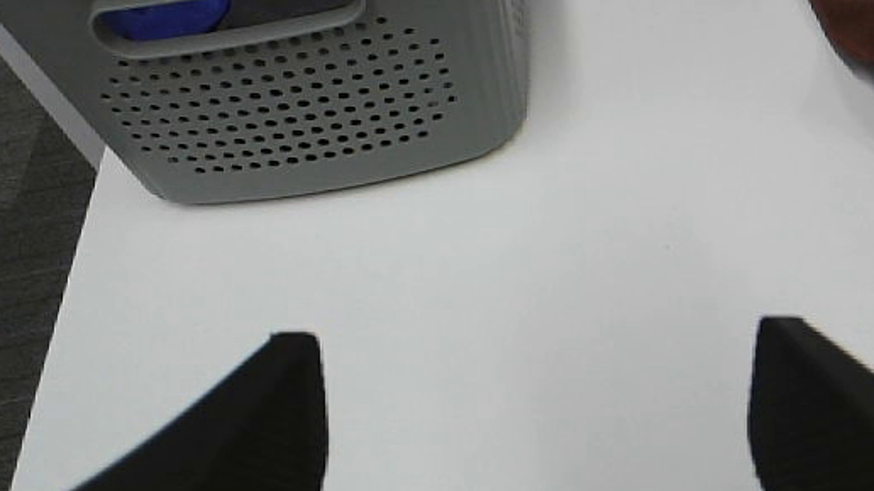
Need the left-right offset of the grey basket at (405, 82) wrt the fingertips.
Left by 5.7 centimetres
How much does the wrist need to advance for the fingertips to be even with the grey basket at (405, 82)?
30.5 centimetres
